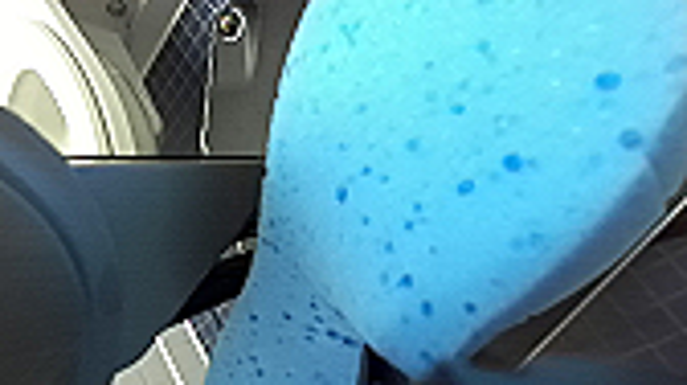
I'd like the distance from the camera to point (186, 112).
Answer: 0.950 m
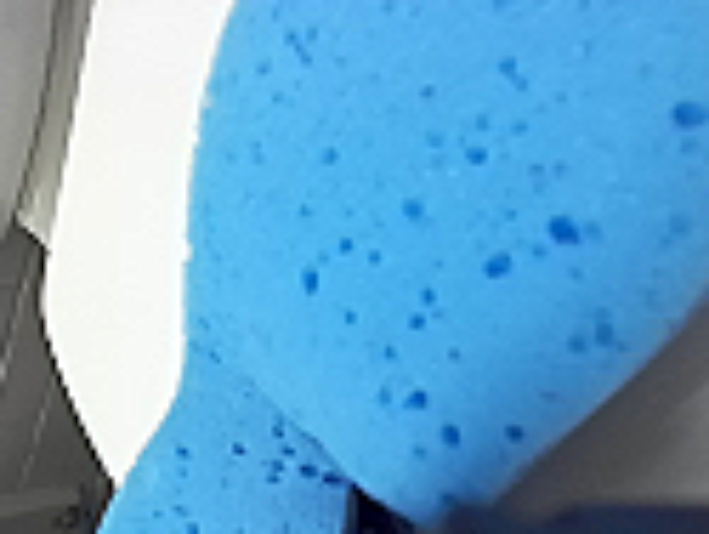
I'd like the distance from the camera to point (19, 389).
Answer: 0.699 m
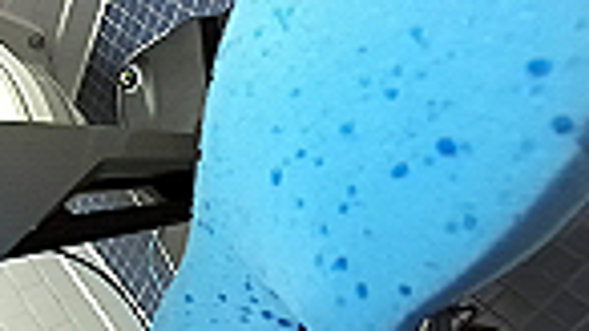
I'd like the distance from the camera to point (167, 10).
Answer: 1.001 m
